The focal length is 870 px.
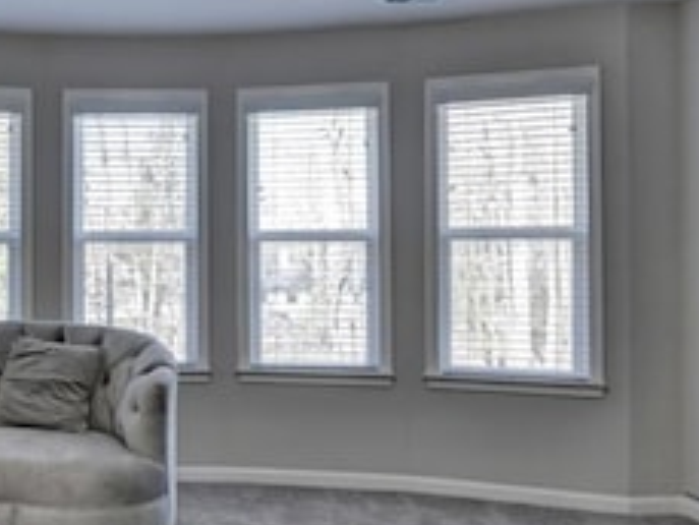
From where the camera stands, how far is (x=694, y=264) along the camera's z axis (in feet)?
15.7

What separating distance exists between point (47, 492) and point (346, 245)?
2226 millimetres

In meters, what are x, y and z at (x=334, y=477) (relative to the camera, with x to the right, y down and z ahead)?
(-0.12, 1.17, 4.92)

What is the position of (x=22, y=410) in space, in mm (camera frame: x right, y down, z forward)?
(-1475, 683, 3761)

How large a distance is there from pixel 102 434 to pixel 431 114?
2408 millimetres

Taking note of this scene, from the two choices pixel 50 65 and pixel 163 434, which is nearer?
pixel 163 434

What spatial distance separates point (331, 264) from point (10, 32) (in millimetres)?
2167

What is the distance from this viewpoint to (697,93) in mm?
4751

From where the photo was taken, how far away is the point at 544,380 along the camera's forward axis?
480cm

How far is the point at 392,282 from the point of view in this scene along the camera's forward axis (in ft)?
16.1

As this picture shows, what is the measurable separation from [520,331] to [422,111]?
1.24 metres

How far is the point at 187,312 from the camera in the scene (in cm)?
483

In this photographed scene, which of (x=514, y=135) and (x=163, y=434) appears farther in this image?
(x=514, y=135)

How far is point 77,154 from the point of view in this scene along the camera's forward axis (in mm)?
4638

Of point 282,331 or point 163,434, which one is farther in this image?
point 282,331

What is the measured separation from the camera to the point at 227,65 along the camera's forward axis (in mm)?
4845

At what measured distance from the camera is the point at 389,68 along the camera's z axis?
192 inches

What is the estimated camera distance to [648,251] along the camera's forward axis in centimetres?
484

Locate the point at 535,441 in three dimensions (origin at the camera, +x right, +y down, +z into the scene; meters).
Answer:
(0.87, 0.90, 4.86)

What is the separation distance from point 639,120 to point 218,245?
7.09 ft

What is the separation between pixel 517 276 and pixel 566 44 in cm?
118
